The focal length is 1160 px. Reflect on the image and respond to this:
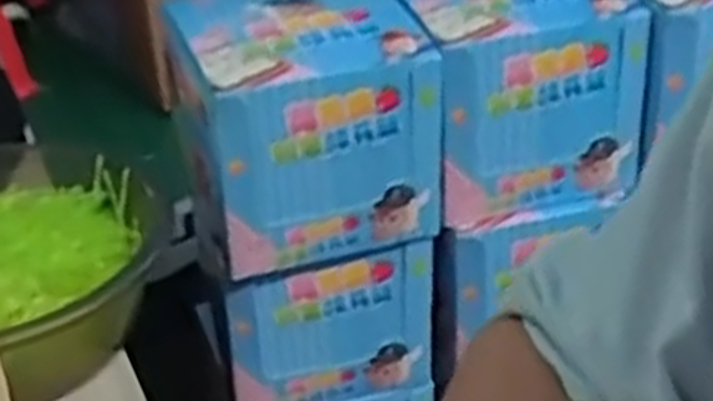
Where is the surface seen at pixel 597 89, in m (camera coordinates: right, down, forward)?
(0.163, -0.075, 0.790)

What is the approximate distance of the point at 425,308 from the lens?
0.82 metres

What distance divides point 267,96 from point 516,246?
0.22m

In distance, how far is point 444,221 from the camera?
0.79m

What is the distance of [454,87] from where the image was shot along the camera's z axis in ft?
2.44

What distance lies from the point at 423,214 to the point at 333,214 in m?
0.07

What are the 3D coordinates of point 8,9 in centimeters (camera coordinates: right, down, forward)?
(-79.1, -43.2, 266.9)

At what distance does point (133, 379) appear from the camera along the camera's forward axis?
695 mm

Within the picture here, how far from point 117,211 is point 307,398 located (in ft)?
0.65

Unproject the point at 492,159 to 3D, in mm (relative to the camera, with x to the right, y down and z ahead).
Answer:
(92, -27, 783)

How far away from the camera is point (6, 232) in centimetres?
69.3

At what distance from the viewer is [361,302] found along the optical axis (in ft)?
2.64

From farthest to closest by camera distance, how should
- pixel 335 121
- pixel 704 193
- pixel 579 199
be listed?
pixel 579 199
pixel 335 121
pixel 704 193

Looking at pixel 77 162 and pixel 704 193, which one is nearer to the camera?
pixel 704 193

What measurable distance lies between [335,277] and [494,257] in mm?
111

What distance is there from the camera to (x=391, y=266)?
0.80 metres

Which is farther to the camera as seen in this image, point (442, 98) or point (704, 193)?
point (442, 98)

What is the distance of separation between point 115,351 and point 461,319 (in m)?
0.25

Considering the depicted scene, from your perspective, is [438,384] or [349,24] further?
[438,384]

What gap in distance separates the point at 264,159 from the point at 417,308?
6.94 inches

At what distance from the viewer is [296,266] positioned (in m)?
0.76

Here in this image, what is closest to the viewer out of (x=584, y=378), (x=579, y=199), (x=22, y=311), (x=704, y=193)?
(x=704, y=193)

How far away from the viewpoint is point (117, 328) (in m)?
0.67
